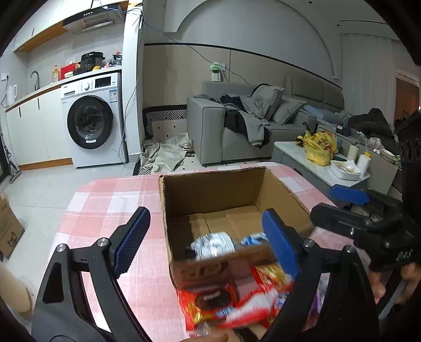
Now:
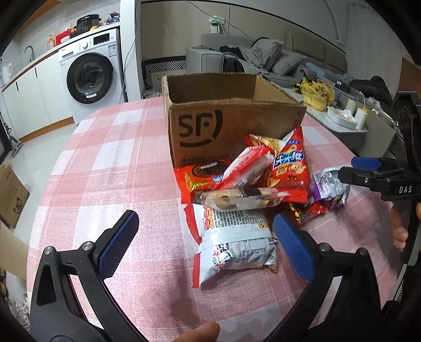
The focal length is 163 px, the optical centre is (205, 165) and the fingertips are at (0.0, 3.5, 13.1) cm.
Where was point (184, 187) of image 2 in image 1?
[188, 314]
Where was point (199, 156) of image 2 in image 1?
[202, 283]
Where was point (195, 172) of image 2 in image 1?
[198, 303]
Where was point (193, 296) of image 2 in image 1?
out of view
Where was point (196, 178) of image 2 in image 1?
[199, 310]
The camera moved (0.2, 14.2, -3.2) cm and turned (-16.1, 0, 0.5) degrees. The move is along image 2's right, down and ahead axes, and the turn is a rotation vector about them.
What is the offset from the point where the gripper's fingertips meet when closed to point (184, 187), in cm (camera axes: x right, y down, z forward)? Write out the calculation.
Same point in image 1: (188, 314)
Lens distortion: too large to triangulate
Depth ≈ 28.1 cm
Right of the camera ≈ -3.8 cm
Down from the camera ≈ 3.9 cm
From the fingertips = (right, down, depth) − fingertips = (-3.8, 3.9, 28.1) − (0.0, 3.5, 13.1) = (-3.8, 0.4, 15.0) cm
Between the fingers? no
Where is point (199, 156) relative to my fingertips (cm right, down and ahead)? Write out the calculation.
Same point in image 1: (202, 283)
Lens distortion: too large to triangulate
Depth ≈ 32.1 cm
Right of the camera ≈ -1.2 cm
Down from the camera ≈ -1.6 cm
From the fingertips = (right, down, depth) − fingertips = (-1.2, -1.6, 32.1) − (0.0, 3.5, 13.1) = (-1.2, -5.1, 19.0) cm
Between the fingers? no
